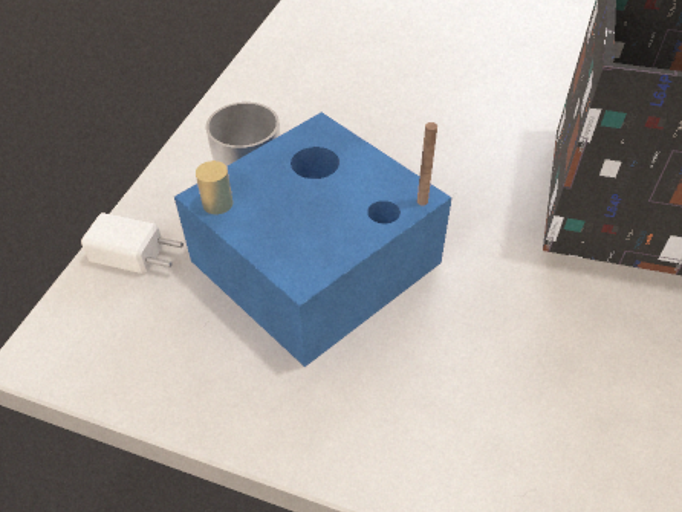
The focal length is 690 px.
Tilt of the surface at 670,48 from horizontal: 90 deg
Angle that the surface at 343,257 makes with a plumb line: 90 deg
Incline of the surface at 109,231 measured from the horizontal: 0 deg
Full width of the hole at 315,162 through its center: 3.2 centimetres
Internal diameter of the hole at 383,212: 2.0 centimetres
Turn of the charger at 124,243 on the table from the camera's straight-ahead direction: 73 deg
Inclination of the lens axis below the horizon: 48 deg
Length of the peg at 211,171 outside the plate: 2.6 centimetres
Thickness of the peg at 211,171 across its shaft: 1.9 centimetres
